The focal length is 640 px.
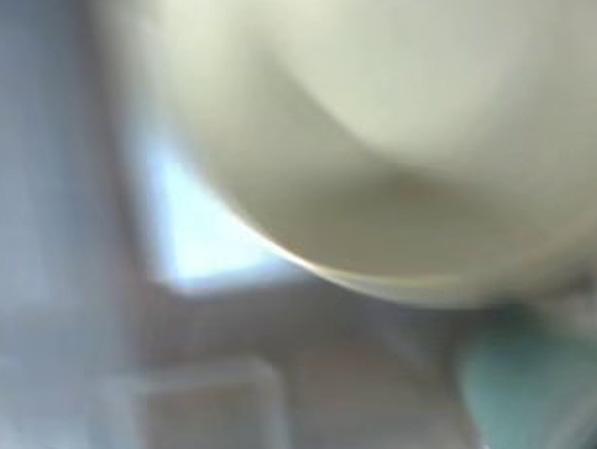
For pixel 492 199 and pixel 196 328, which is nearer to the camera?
pixel 492 199

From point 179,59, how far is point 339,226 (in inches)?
3.31

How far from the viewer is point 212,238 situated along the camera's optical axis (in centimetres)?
29.0

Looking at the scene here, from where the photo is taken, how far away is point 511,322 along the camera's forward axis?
31.5cm

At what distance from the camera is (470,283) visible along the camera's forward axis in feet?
0.769

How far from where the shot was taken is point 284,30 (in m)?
0.257

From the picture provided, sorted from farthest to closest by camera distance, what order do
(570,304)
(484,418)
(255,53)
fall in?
1. (570,304)
2. (484,418)
3. (255,53)

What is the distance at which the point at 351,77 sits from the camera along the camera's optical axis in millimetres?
270

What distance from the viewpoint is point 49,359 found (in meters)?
0.288

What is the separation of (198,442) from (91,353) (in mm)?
68

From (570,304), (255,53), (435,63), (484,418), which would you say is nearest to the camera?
(255,53)

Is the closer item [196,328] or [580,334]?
[196,328]

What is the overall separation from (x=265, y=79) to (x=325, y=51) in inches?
1.23

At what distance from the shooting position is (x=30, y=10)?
0.880ft

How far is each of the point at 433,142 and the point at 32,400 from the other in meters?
0.219

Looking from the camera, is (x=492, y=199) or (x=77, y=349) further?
(x=77, y=349)

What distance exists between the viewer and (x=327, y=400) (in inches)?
12.13

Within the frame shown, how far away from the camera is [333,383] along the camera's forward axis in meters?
0.308

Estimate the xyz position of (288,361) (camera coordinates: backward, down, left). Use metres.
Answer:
(-0.303, 0.066, 0.005)

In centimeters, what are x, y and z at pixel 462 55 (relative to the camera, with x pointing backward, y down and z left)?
(-27.6, -7.0, -6.9)

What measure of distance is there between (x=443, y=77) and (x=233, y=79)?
0.094 meters

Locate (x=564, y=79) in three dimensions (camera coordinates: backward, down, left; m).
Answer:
(-0.269, -0.059, -0.109)

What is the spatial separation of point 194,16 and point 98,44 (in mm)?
69
